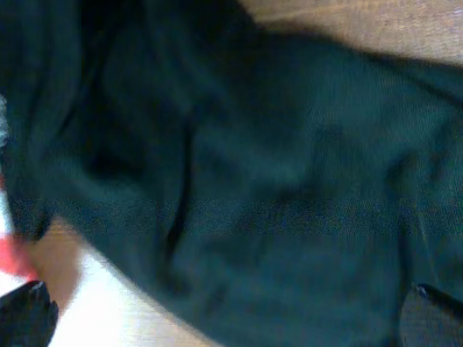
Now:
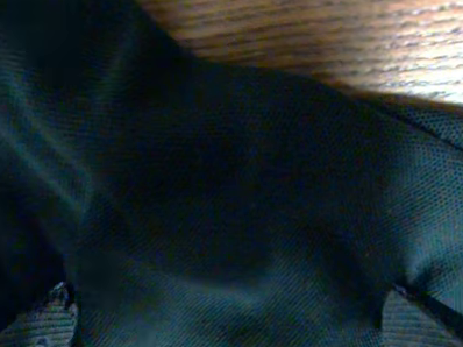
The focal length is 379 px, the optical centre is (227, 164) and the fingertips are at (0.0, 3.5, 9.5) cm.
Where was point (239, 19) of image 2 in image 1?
[291, 9]
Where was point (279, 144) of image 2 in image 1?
[307, 79]
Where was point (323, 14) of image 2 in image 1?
[337, 6]
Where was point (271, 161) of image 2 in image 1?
[303, 87]
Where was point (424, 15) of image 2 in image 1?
[392, 7]
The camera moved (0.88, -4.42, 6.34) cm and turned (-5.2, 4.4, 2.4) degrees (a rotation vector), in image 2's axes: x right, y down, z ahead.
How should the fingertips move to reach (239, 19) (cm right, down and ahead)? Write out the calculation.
Match in image 1: (291, 9)
Lens distortion: small
Corrected for the turn = (291, 9) rotated by (5.2, -4.4, -2.4) degrees = (256, -33)
Disparity in y = -33 − 19 = -52 px
Pixels from centre = -33 − 164 = -197 px
Depth = (focal length × move down − pixels from centre × move ahead) ÷ disparity = (379 × (-4.42) − (-197) × 6.34) ÷ (-52) = (-1675.18 − (-1248.98)) ÷ (-52) = -426.2 ÷ (-52) = 8.2 cm
Right of the camera = (x − centre x) × depth ÷ focal length = (239 − 227) × 8.2 ÷ 379 = 0.3 cm
Down from the camera = (y − centre y) × depth ÷ focal length = (19 − 164) × 8.2 ÷ 379 = -3.1 cm
Offset = (right, down, depth) − fingertips = (0.3, -3.1, 8.2) − (0.0, 3.5, 9.5) = (0.3, -6.6, -1.3) cm
Between the fingers? no
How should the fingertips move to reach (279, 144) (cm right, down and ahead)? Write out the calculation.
Match in image 1: (307, 79)
Lens distortion: small
Corrected for the turn = (307, 79) rotated by (5.2, -4.4, -2.4) degrees = (274, 41)
Disparity in y = 41 − 144 = -103 px
Pixels from centre = 41 − 164 = -123 px
Depth = (focal length × move down − pixels from centre × move ahead) ÷ disparity = (379 × (-4.42) − (-123) × 6.34) ÷ (-103) = (-1675.18 − (-779.82)) ÷ (-103) = -895.36 ÷ (-103) = 8.7 cm
Right of the camera = (x − centre x) × depth ÷ focal length = (279 − 227) × 8.7 ÷ 379 = 1.2 cm
Down from the camera = (y − centre y) × depth ÷ focal length = (144 − 164) × 8.7 ÷ 379 = -0.5 cm
Offset = (right, down, depth) − fingertips = (1.2, -0.5, 8.7) − (0.0, 3.5, 9.5) = (1.2, -4.0, -0.8) cm
Between the fingers? no
